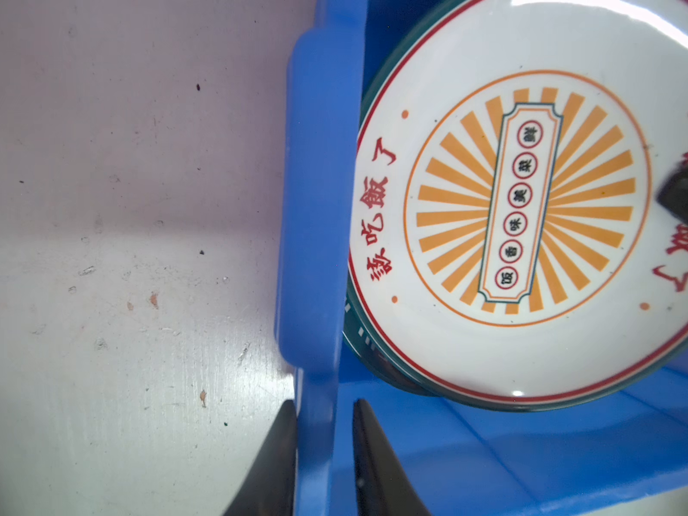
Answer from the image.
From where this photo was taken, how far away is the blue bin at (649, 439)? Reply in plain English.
The depth is 6.5 inches.
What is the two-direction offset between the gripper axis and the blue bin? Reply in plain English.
Translate 7.4 inches right and 3.0 inches down.
